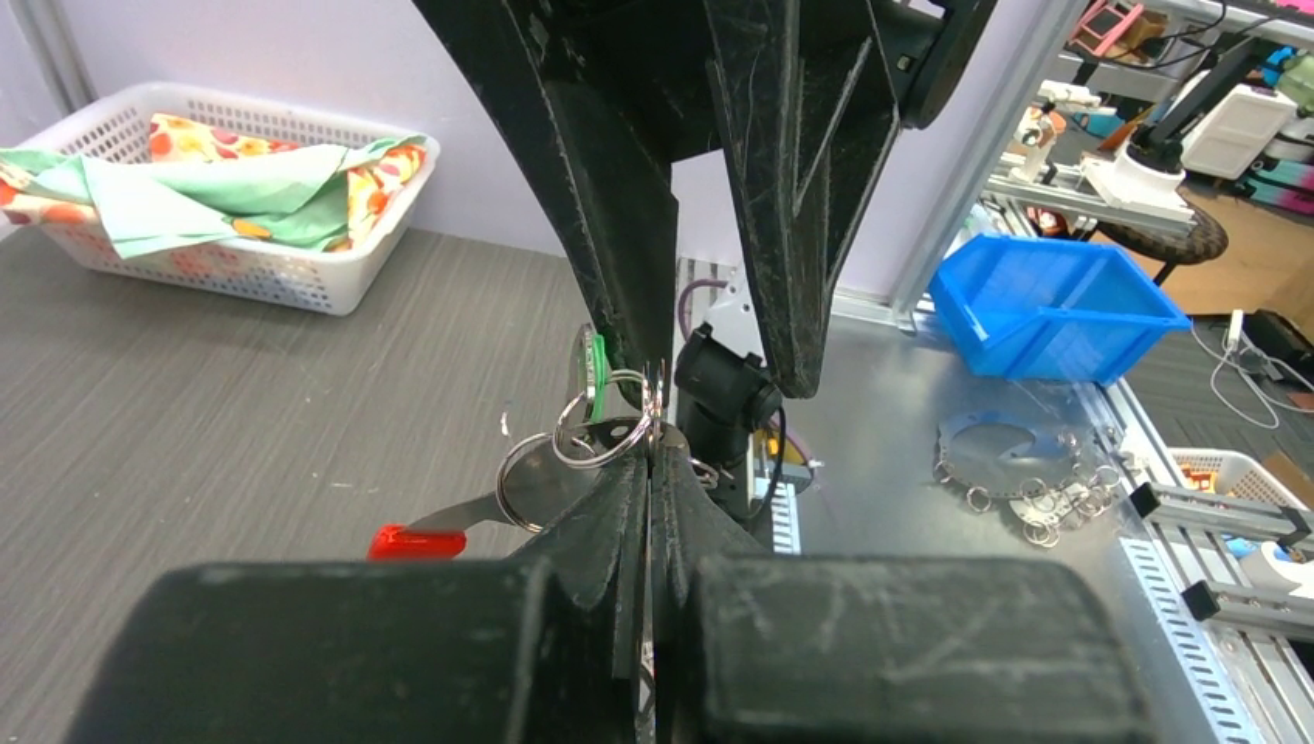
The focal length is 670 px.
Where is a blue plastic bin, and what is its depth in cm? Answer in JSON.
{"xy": [1056, 313], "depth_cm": 73.4}
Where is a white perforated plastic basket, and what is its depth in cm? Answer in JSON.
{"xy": [239, 267], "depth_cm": 63.0}
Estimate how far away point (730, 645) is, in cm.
3.2
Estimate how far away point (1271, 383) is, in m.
2.42
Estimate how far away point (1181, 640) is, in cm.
59.0
